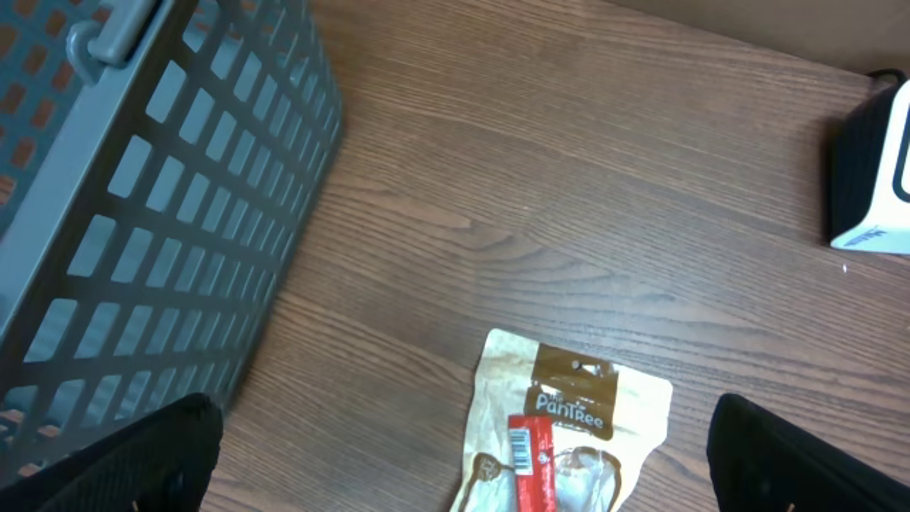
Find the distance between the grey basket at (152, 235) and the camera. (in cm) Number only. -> 21.6
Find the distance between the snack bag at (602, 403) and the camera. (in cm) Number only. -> 36.8
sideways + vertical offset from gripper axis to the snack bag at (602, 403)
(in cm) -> right by 11.6 / down by 19.4
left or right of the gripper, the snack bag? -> right
